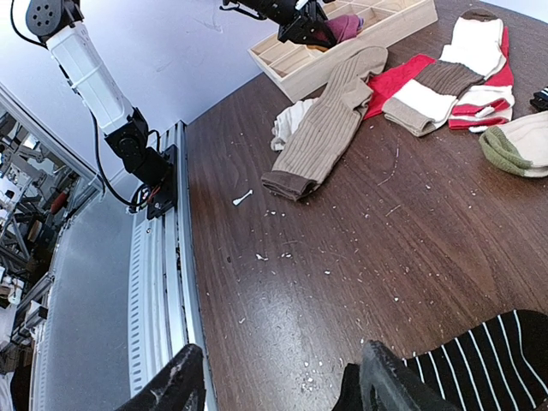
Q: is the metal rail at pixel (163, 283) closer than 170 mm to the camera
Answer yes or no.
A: no
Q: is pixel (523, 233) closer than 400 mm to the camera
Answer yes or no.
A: yes
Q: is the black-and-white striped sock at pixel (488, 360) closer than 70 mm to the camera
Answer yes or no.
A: no
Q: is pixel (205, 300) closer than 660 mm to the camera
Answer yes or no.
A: yes
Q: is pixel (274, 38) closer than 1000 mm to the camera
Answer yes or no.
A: yes
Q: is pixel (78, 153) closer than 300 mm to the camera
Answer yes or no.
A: no
